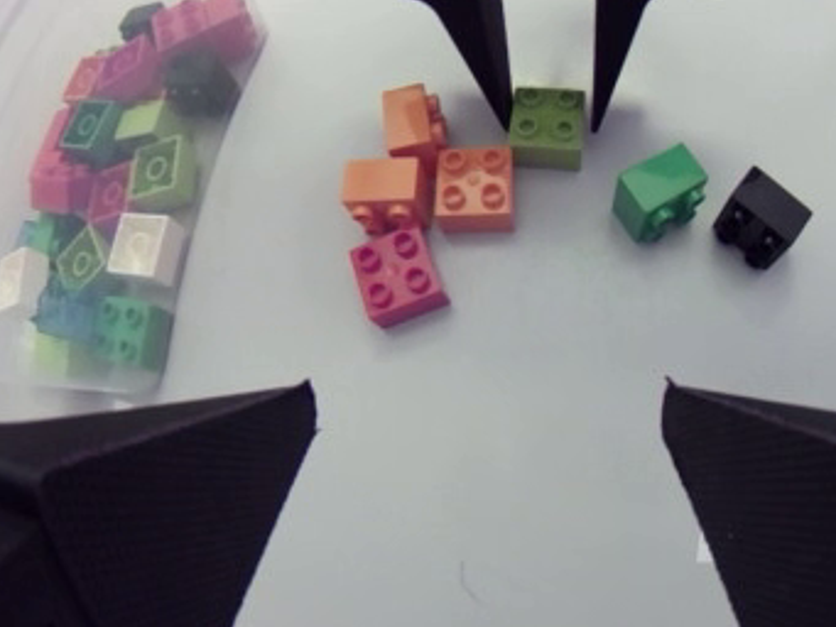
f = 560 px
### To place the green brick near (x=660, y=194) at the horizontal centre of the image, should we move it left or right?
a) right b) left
b

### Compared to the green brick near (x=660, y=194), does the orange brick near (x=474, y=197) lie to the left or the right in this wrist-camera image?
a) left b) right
a

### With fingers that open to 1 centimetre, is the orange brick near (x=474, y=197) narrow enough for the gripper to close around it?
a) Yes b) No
b

